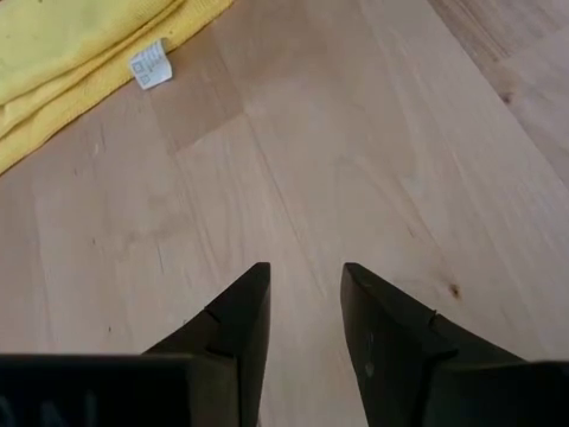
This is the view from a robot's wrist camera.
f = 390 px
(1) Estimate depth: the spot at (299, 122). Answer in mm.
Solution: approximately 179 mm
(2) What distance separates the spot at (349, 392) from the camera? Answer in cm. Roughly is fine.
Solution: approximately 14 cm
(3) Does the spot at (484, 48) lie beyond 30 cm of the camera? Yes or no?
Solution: no
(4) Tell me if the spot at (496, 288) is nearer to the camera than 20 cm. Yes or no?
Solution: yes
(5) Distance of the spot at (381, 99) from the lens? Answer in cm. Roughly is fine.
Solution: approximately 17 cm
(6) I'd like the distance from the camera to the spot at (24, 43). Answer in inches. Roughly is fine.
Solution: approximately 9 in
